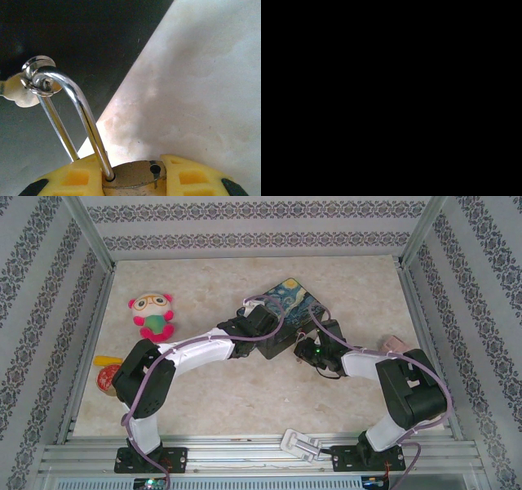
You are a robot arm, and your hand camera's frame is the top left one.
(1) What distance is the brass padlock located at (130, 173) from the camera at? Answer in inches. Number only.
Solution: 3.0
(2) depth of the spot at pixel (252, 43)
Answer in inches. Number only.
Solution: 2.8
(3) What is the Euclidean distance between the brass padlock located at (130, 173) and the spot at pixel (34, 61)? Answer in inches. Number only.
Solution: 2.5
